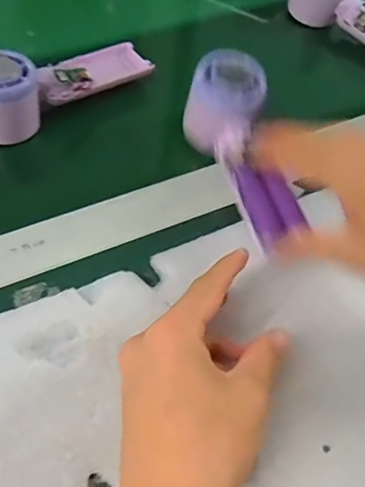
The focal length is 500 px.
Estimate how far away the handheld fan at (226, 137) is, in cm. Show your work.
Opposite edges: (210, 51), (268, 253)
Physical size ≈ 16.0 cm
Size in pixels = √((268 − 210)² + (253 − 51)²) = 210 px
Distance = focal length × physical size / size in pixels = 500 × 16.0 / 210 = 38.1 cm
